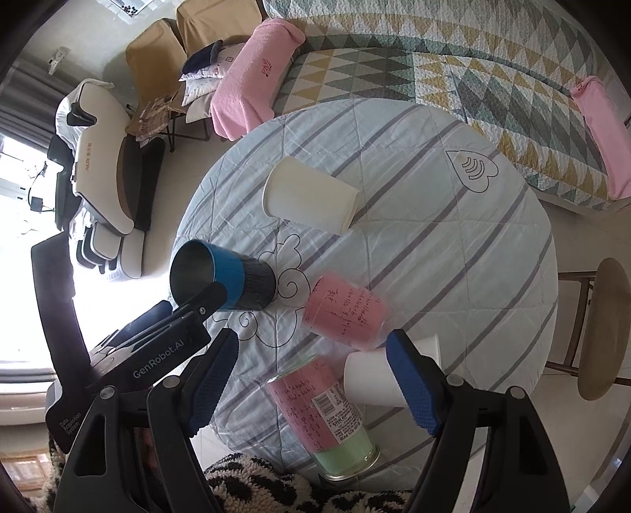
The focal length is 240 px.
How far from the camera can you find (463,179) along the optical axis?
9.07 inches

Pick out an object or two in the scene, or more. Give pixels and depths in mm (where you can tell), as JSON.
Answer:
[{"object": "white paper cup", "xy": [311, 202], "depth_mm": 230}, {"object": "pink cup", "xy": [344, 313], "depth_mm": 203}, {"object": "small white cup", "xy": [374, 379], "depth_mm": 187}, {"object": "sofa", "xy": [433, 51]}]

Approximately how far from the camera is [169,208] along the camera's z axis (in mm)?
1379

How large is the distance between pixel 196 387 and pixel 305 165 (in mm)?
226

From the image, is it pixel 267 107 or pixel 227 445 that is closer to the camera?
pixel 227 445

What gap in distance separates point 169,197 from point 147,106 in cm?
74.3

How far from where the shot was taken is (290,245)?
0.288 meters

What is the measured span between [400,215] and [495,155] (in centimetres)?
16.7

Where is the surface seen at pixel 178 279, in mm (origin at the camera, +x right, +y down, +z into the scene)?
(-127, 8, 207)

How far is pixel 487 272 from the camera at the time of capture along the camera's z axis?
0.697 feet

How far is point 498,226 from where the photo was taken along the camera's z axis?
212 mm

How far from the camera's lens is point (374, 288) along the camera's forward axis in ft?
0.825

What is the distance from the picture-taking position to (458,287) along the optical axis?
0.222 meters

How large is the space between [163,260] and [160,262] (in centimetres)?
3.8

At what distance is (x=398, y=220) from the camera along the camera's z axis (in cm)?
25.1

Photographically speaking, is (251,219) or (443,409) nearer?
(443,409)

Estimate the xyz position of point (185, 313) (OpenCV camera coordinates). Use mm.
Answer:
(-80, 27, 139)

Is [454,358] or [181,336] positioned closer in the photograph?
[181,336]
